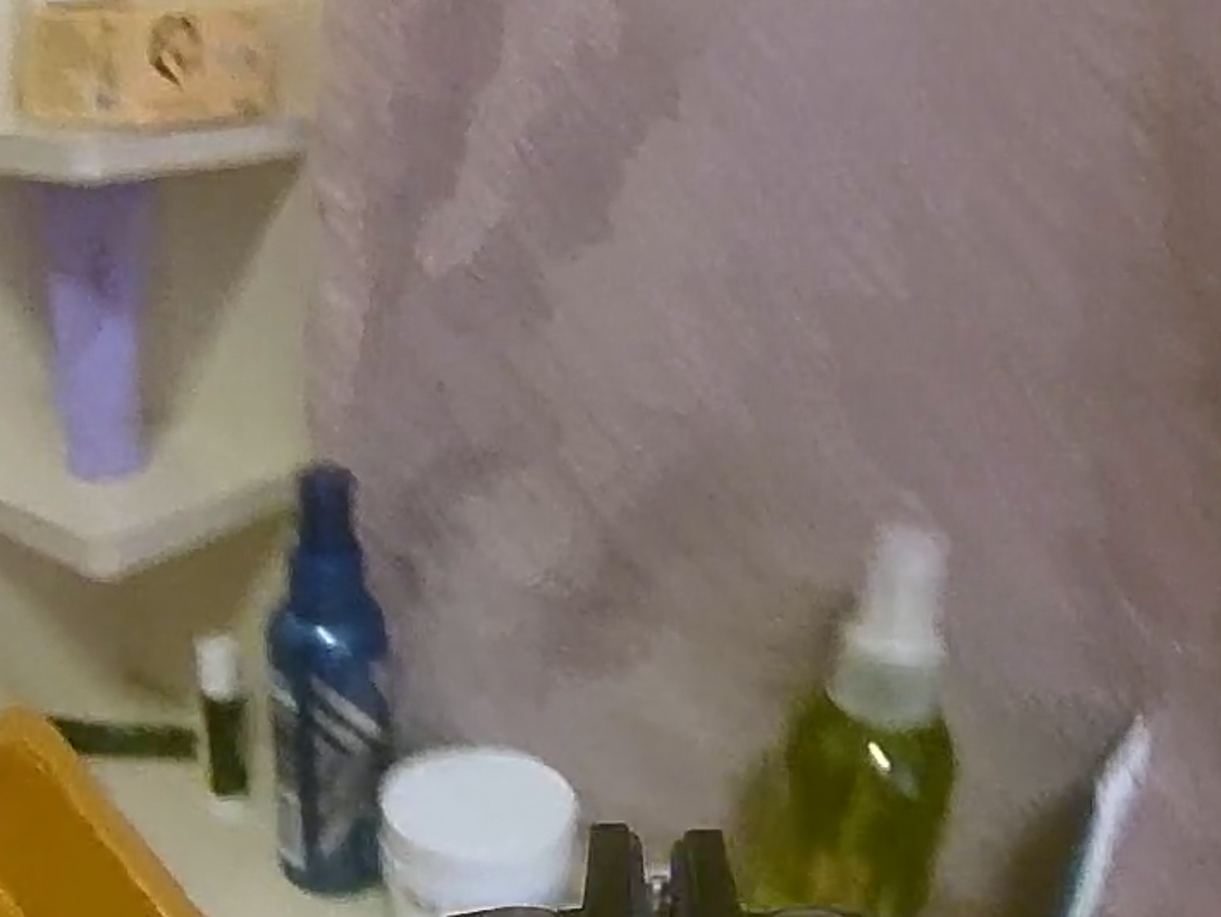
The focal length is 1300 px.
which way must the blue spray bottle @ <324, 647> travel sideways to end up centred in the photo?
right
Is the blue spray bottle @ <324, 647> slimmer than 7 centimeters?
yes
